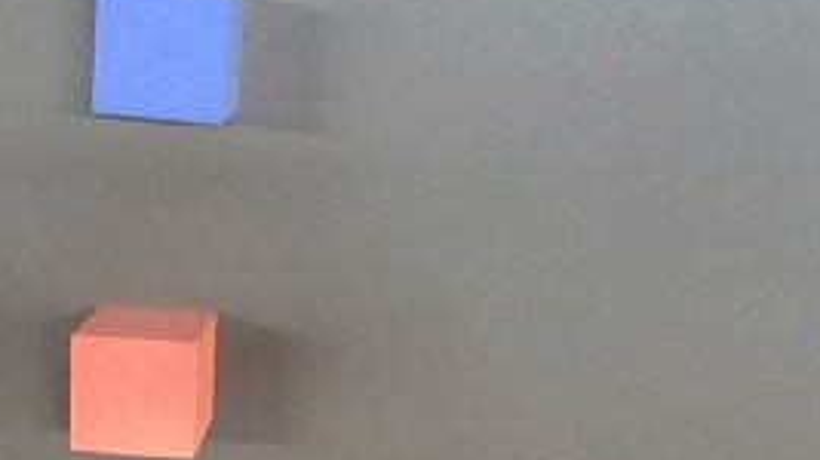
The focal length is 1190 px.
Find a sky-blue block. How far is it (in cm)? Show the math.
Position in the image: (167, 41)
Opposite edges: (97, 48), (241, 58)
Apparent size = sqrt((241 - 97)^2 + (58 - 48)^2) = 144 px
True size ≈ 6.6 cm
Distance from the camera = focal length * true size / apparent size = 1190 * 6.6 / 144 = 54.5 cm
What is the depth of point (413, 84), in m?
0.603
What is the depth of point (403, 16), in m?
0.596
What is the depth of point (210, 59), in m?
0.542
